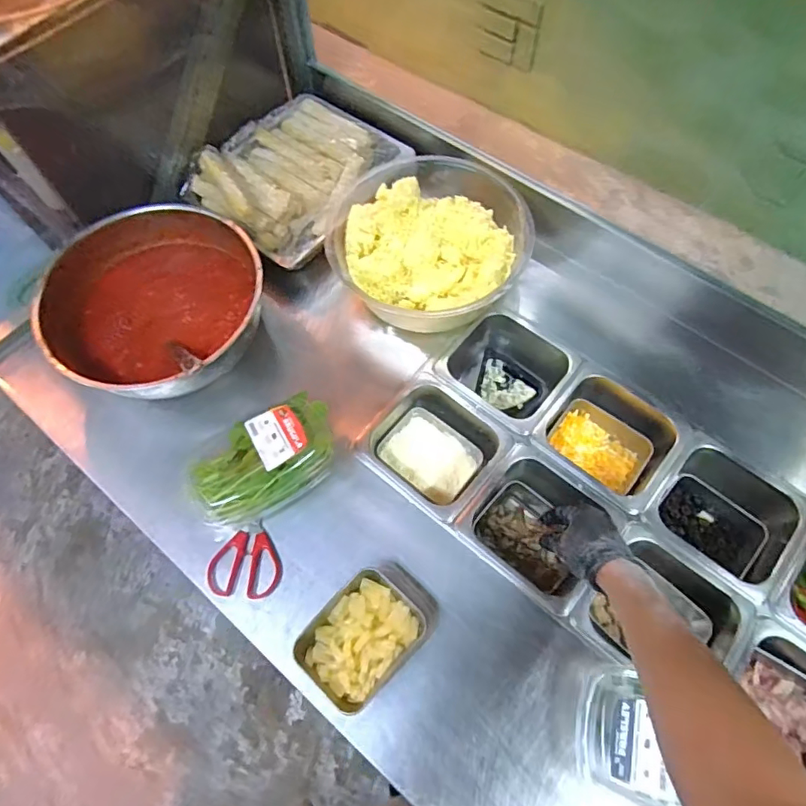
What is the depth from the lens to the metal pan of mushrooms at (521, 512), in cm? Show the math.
Opposite edges: (474, 498), (586, 587)
Actual size across the line of sight ≈ 19.8 cm
Size in pixels = √((586 - 474)² + (587 - 498)²) = 143 px
Focal length ≈ 530 px
Depth = focal length × actual size / size in pixels = 530 × 19.8 / 143 = 73.4 cm
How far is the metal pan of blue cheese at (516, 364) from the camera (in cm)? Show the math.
Opposite edges: (464, 337), (551, 401)
Actual size across the line of sight ≈ 16.9 cm
Size in pixels = √((551 - 464)² + (401 - 337)²) = 108 px
Depth = focal length × actual size / size in pixels = 530 × 16.9 / 108 = 82.9 cm
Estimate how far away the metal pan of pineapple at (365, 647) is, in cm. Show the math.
Opposite edges: (415, 581), (317, 686)
Actual size across the line of sight ≈ 16.9 cm
Size in pixels = √((415 - 317)² + (686 - 581)²) = 144 px
Depth = focal length × actual size / size in pixels = 530 × 16.9 / 144 = 62.2 cm
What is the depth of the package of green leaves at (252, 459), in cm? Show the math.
Opposite edges: (193, 495), (330, 422)
Actual size across the line of sight ≈ 20.6 cm
Size in pixels = √((330 - 193)² + (495 - 422)²) = 155 px
Depth = focal length × actual size / size in pixels = 530 × 20.6 / 155 = 70.4 cm
